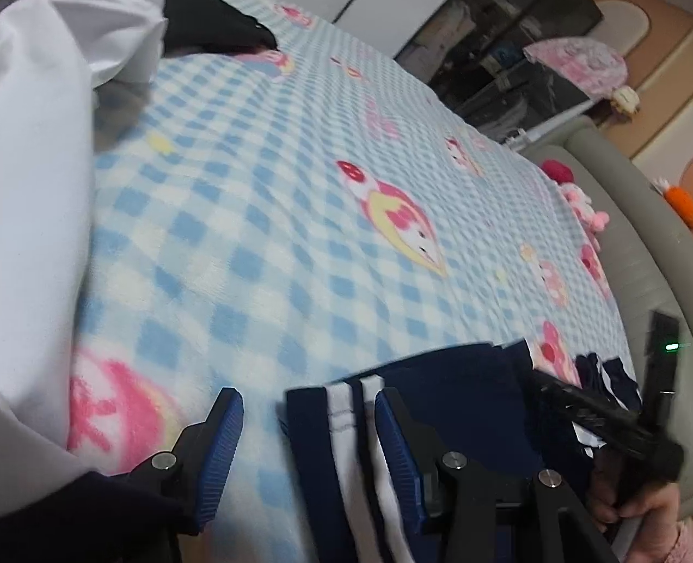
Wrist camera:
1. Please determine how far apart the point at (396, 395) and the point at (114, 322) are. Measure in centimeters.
around 9.8 cm
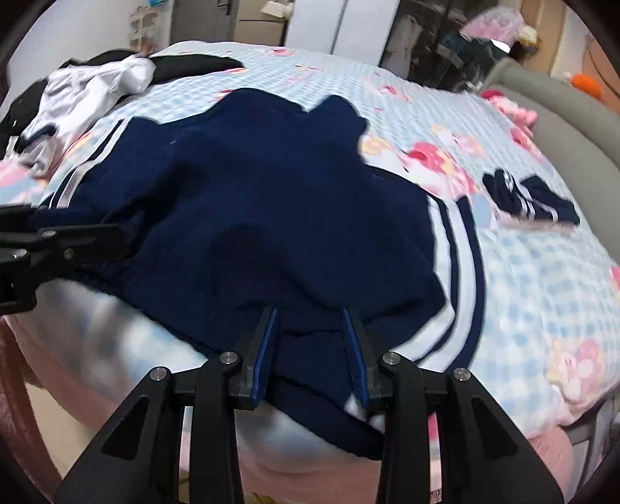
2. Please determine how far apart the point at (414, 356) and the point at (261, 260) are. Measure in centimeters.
around 9.4 cm
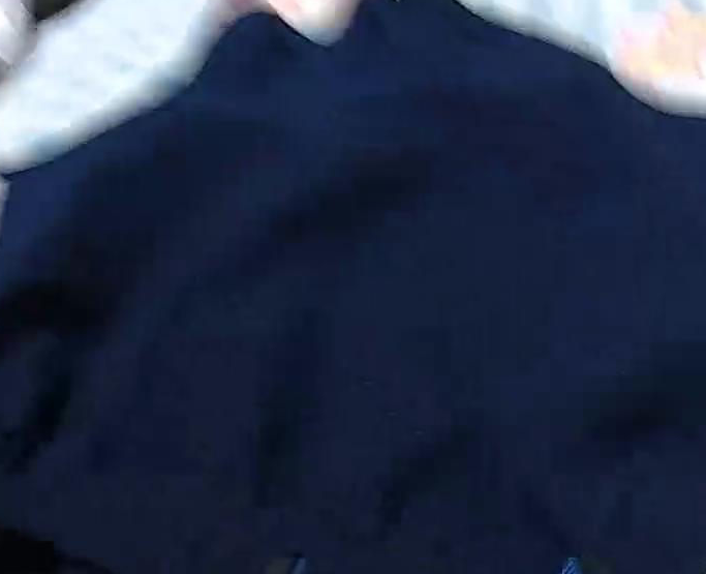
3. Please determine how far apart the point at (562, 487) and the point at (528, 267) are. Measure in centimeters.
around 5.9 cm
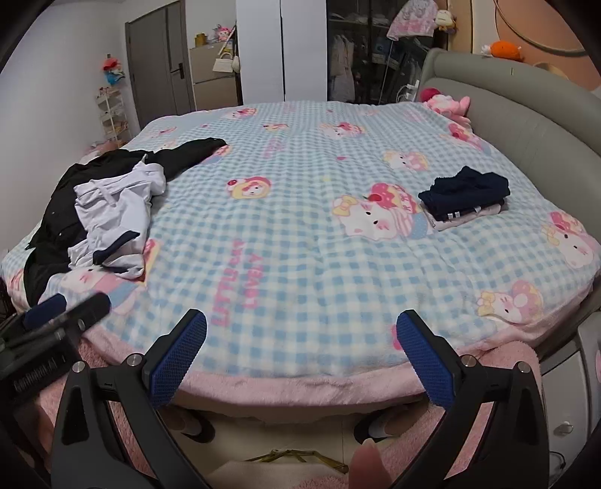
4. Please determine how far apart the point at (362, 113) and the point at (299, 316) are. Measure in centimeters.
around 114.8 cm
